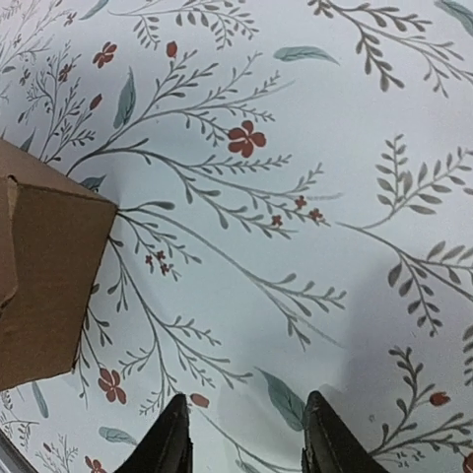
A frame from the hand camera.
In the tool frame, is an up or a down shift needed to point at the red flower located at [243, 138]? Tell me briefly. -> Move the gripper up.
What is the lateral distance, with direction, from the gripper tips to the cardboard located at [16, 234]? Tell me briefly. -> 79 mm to the left, roughly.
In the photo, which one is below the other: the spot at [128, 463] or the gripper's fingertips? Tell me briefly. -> In the photo, the spot at [128, 463] is below the gripper's fingertips.
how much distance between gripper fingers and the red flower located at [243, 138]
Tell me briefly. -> Close to 91 mm.
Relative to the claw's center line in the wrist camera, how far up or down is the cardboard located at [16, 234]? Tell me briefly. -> The cardboard located at [16, 234] is 46 mm up.
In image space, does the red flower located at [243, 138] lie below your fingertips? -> No.
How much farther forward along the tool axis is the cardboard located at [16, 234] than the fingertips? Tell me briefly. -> Roughly 27 mm.
